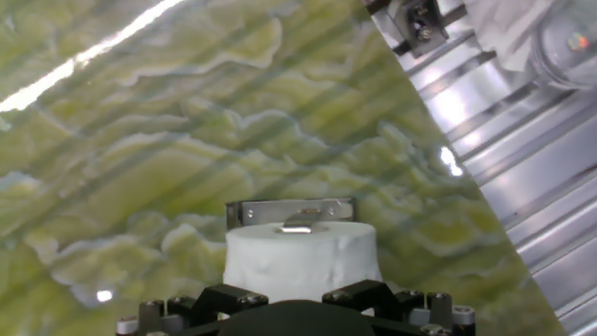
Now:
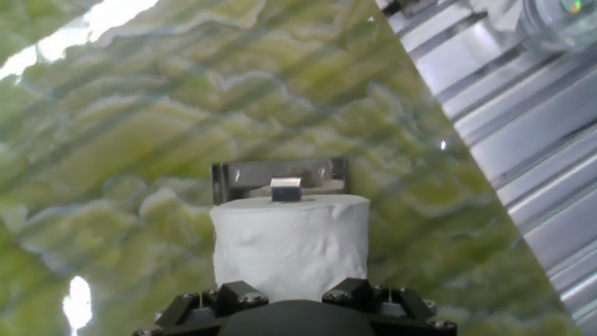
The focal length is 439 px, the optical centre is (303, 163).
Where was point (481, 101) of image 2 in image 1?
[491, 140]
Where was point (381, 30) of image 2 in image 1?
[392, 69]
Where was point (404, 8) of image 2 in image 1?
[414, 48]
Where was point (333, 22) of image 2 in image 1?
[345, 62]
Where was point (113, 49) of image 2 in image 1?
[138, 88]
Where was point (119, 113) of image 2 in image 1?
[143, 151]
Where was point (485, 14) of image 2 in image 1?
[494, 53]
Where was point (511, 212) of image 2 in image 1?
[521, 251]
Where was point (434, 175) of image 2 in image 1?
[444, 212]
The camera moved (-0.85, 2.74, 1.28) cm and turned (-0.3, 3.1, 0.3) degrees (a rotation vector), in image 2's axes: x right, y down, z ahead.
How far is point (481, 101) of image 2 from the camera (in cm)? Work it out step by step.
In image 1: (491, 140)
Lens distortion: small
Without the rotation = (491, 140) rotated by (0.3, -3.1, -0.3) degrees = (463, 137)
Disparity in y = 137 − 101 = 36 px
Pixels from centre = 137 − 163 = -26 px
Depth = (focal length × move down − pixels from centre × move ahead) / disparity = (439 × 2.74 − (-26) × 1.28) / 36 = (1202.86 − (-33.28)) / 36 = 1236.14 / 36 = 34.3 cm
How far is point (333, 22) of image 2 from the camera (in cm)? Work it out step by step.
In image 1: (345, 62)
Lens distortion: small
Without the rotation = (345, 62) rotated by (0.3, -3.1, -0.3) degrees = (321, 60)
Disparity in y = 60 − 22 = 38 px
Pixels from centre = 60 − 163 = -103 px
Depth = (focal length × move down − pixels from centre × move ahead) / disparity = (439 × 2.74 − (-103) × 1.28) / 38 = (1202.86 − (-131.84)) / 38 = 1334.7 / 38 = 35.1 cm
